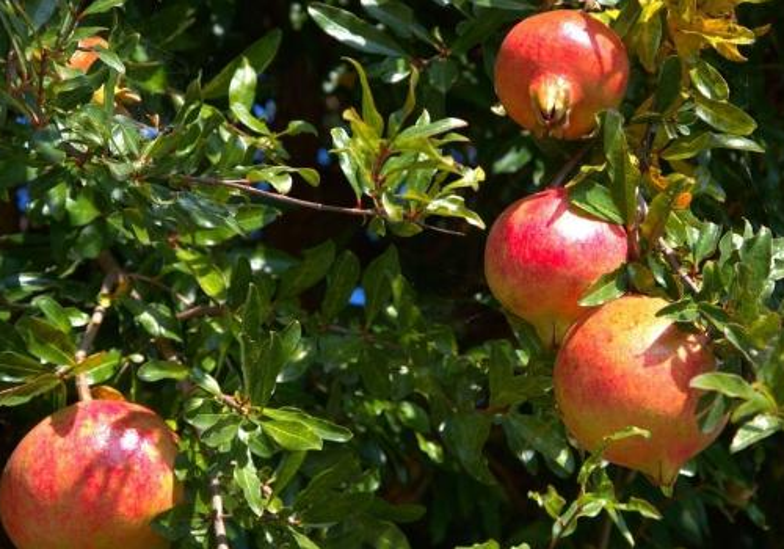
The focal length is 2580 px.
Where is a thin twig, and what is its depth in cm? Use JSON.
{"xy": [306, 204], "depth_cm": 139.4}
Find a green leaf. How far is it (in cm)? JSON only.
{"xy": [620, 167], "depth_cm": 132.6}
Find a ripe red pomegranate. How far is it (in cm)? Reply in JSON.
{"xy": [634, 386], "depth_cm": 123.7}
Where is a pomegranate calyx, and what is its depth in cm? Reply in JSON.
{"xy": [551, 105], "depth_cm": 135.2}
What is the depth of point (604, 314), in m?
1.272
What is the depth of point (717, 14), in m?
1.401
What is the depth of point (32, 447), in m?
1.358
